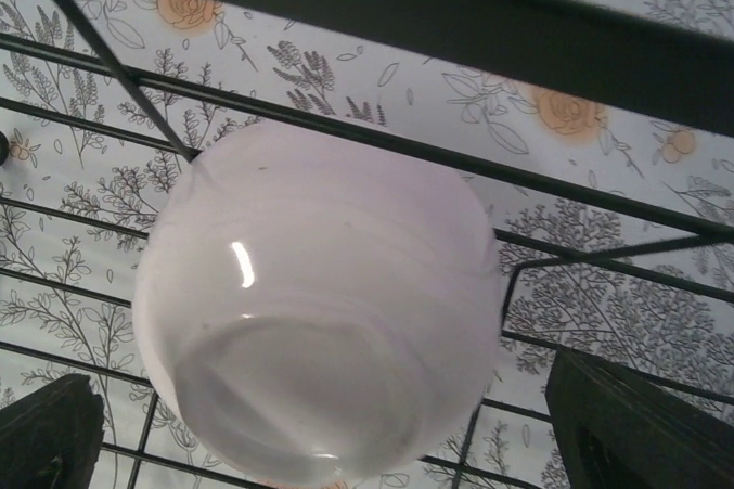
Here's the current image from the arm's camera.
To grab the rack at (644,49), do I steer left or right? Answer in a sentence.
The rack at (644,49) lies to the gripper's right.
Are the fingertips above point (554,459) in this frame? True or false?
True.
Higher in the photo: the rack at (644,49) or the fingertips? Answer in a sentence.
The rack at (644,49) is higher in the photo.
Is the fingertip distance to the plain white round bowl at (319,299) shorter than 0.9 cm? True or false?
false
